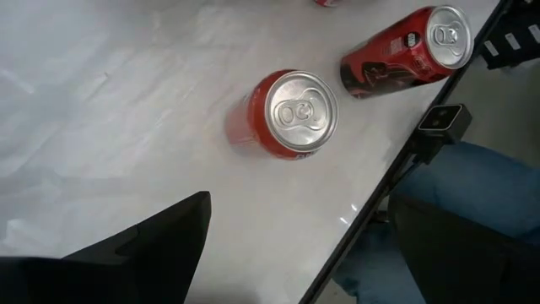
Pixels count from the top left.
nearest to cam (the spot at column 364, row 75|the spot at column 362, row 262) = The spot at column 364, row 75.
closer: the spot at column 303, row 39 or the spot at column 62, row 159 = The spot at column 62, row 159.
the spot at column 362, row 40 depth estimate = 34 centimeters.
the spot at column 94, row 88 range from camera = 24 centimeters.
Euclidean distance the spot at column 362, row 262 to the spot at column 364, row 75 = 37 centimeters.
distance from camera to the spot at column 364, row 89 = 30 centimeters.
the spot at column 364, row 89 / the spot at column 303, row 39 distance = 9 centimeters.
